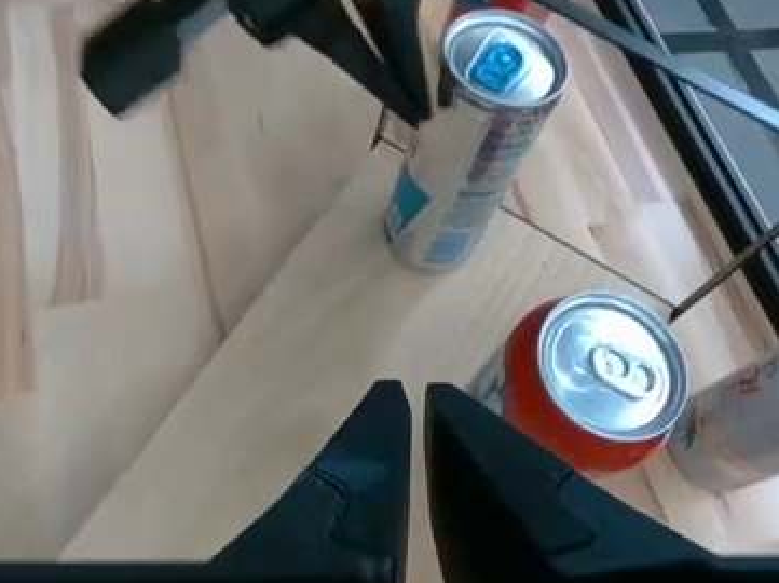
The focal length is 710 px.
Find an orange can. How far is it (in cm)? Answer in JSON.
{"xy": [585, 376], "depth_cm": 23.8}
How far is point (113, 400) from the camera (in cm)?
37.8
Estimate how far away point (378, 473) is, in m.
0.075
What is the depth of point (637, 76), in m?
0.543
